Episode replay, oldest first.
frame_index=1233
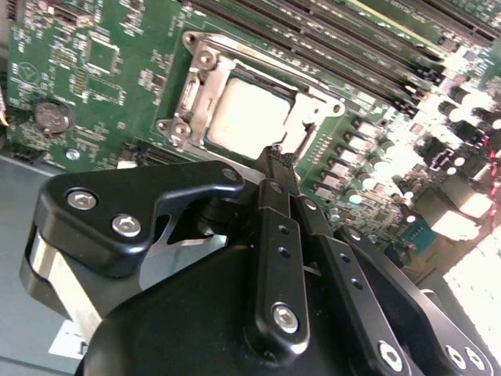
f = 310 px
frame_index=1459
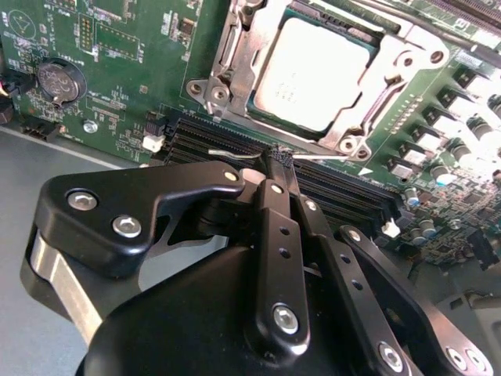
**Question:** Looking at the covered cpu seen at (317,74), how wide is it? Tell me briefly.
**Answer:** Close to 0.043 m.

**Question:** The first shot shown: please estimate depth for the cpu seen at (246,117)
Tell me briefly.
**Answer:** About 0.186 m from the camera.

